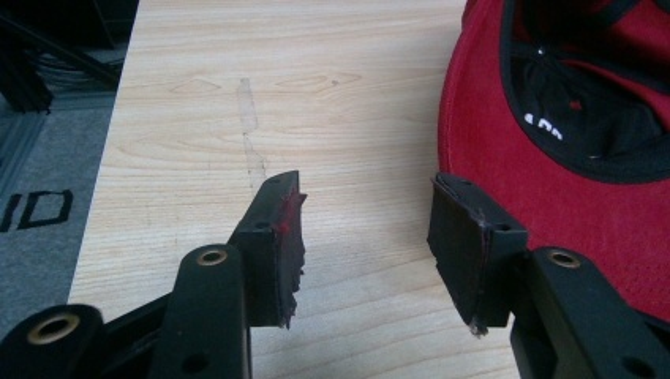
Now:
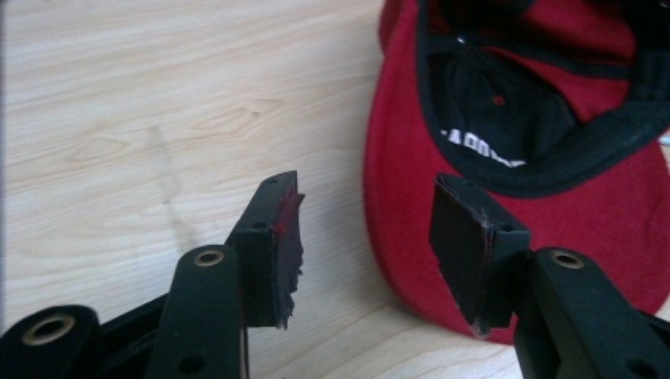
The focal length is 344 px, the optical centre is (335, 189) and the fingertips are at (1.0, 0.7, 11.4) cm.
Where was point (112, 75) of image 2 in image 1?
[218, 38]
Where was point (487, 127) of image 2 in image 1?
[562, 125]
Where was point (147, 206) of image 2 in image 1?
[227, 134]
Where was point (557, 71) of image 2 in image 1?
[643, 87]
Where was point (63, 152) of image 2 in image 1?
[167, 85]
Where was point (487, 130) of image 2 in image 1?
[562, 127]
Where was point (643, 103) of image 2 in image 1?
out of view
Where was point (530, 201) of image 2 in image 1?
[607, 186]
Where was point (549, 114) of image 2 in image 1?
[631, 120]
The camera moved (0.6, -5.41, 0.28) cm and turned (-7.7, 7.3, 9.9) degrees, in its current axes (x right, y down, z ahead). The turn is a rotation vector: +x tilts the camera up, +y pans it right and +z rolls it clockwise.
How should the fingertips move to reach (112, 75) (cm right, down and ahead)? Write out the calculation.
Same point in image 1: (218, 38)
Lens distortion: small
Without the rotation = (218, 38) rotated by (7.7, -7.3, -9.9) degrees = (124, -2)
Shift in y = -2 - 75 = -77 px
Pixels from centre = -2 - 189 = -191 px
Depth = (focal length * move down - pixels from centre * move ahead) / shift = (344 * (-5.41) - (-191) * 0.28) / (-77) = (-1861.04 - (-53.48)) / (-77) = -1807.56 / (-77) = 23.5 cm
Right of the camera = (x - centre x) * depth / focal length = (112 - 335) * 23.5 / 344 = -15.2 cm
Down from the camera = (y - centre y) * depth / focal length = (75 - 189) * 23.5 / 344 = -7.8 cm
From the fingertips = (right, down, depth) - fingertips = (-15.2, -7.8, 23.5) - (1.0, 0.7, 11.4) = (-16.2, -8.5, 12.1) cm
If I closed now, would that point be between the fingertips? no
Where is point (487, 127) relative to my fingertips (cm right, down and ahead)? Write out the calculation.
Same point in image 1: (562, 125)
Lens distortion: small
Without the rotation = (562, 125) rotated by (7.7, -7.3, -9.9) degrees = (494, 48)
Shift in y = 48 - 127 = -79 px
Pixels from centre = 48 - 189 = -141 px
Depth = (focal length * move down - pixels from centre * move ahead) / shift = (344 * (-5.41) - (-141) * 0.28) / (-79) = (-1861.04 - (-39.48)) / (-79) = -1821.56 / (-79) = 23.1 cm
Right of the camera = (x - centre x) * depth / focal length = (487 - 335) * 23.1 / 344 = 10.2 cm
Down from the camera = (y - centre y) * depth / focal length = (127 - 189) * 23.1 / 344 = -4.2 cm
From the fingertips = (right, down, depth) - fingertips = (10.2, -4.2, 23.1) - (1.0, 0.7, 11.4) = (9.2, -4.9, 11.7) cm
If I closed now, would that point be between the fingertips? no
